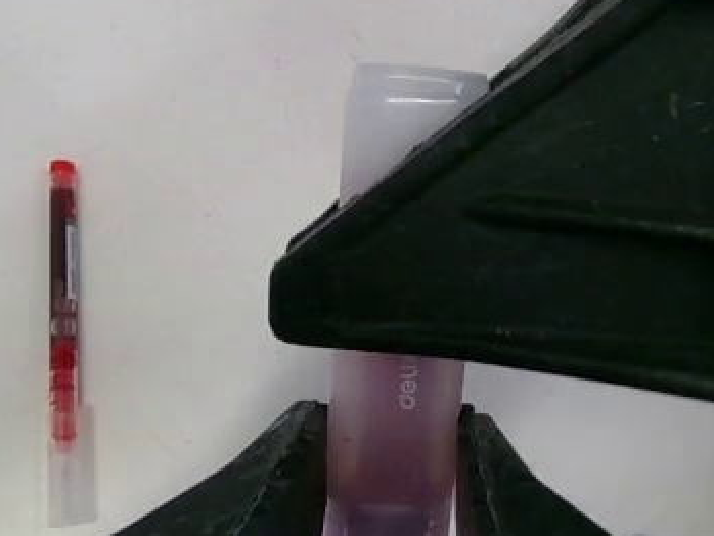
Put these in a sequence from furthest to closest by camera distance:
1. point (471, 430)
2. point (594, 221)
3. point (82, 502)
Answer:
point (82, 502)
point (471, 430)
point (594, 221)

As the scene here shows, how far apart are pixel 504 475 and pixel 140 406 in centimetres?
22.7

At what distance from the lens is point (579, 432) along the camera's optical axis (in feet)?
1.199

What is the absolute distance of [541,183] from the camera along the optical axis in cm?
10.1

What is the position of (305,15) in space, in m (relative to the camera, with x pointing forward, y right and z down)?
(0.401, -0.024, -0.121)

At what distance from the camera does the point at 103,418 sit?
301 mm

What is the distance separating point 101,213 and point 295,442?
0.233m

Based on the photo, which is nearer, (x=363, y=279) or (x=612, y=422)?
(x=363, y=279)

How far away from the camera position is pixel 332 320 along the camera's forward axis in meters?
0.112

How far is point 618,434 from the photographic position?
0.372 metres

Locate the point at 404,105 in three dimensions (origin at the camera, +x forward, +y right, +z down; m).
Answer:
(0.138, 0.008, -0.027)

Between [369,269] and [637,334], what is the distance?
36mm

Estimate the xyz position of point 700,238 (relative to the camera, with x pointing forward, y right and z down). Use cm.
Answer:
(9.6, 4.2, -0.4)

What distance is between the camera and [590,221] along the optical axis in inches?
3.90

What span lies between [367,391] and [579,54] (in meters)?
0.071

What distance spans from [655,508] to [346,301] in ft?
1.021

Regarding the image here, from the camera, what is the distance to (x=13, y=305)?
1.006 feet

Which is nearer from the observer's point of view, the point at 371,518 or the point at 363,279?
the point at 363,279

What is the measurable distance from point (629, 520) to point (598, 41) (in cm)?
31.3

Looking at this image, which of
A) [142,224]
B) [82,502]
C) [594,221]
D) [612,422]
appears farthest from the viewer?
[612,422]

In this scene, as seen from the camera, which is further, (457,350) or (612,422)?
(612,422)

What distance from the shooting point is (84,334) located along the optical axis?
311 mm

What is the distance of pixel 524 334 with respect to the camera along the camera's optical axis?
104 millimetres
